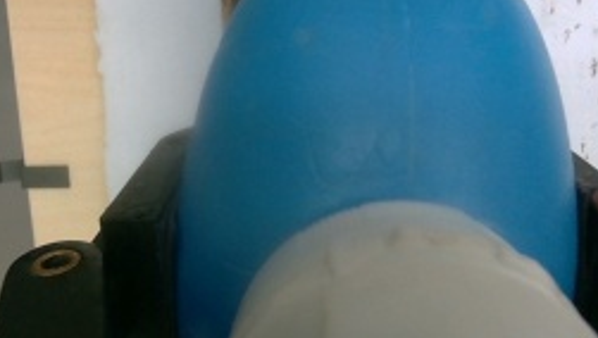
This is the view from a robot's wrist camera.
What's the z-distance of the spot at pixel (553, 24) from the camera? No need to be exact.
0.42 m
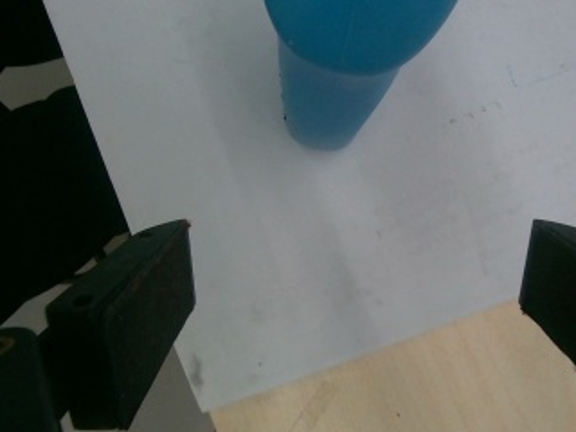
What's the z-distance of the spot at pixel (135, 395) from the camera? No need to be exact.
0.07 m
